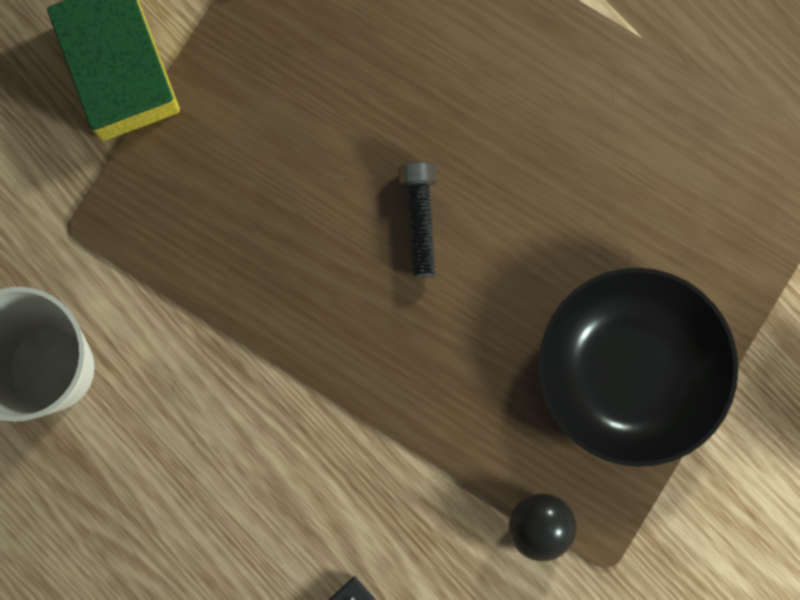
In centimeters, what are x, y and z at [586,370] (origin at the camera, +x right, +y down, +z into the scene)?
(12.0, 4.5, 111.8)

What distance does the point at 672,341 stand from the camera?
3.673 ft

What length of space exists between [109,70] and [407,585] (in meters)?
0.381

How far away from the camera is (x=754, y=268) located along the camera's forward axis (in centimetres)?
112.9

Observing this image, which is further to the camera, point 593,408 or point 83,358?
point 593,408

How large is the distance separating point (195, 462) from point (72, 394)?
110 mm

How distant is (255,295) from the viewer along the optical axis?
1.130m

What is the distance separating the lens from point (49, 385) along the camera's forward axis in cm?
112.2

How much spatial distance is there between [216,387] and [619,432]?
0.262m

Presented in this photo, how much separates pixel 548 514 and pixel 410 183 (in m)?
0.230

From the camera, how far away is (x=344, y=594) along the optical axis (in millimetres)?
1093

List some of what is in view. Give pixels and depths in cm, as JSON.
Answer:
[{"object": "ball", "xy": [542, 527], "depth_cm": 106.7}, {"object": "bowl", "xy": [638, 367], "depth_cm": 111.8}]

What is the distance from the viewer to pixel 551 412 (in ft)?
3.563

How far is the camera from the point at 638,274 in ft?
3.607

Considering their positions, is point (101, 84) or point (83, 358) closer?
point (83, 358)

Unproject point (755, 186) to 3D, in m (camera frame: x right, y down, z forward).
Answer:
(0.233, -0.074, 1.136)

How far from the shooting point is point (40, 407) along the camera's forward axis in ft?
3.632

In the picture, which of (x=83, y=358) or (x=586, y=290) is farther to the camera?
(x=586, y=290)
